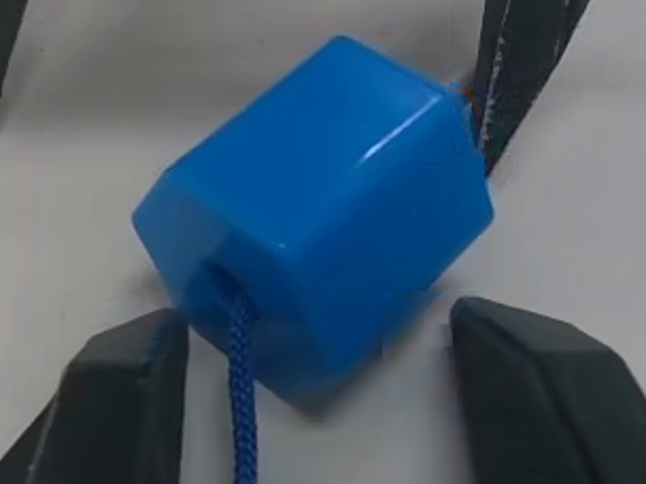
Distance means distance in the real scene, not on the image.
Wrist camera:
| pixel (26, 302) / pixel (623, 170) distance | 0.09 meters |
| nearer of pixel (117, 147) and pixel (266, 264) | Pixel (266, 264) |
| pixel (623, 170) z-depth | 0.12 meters |
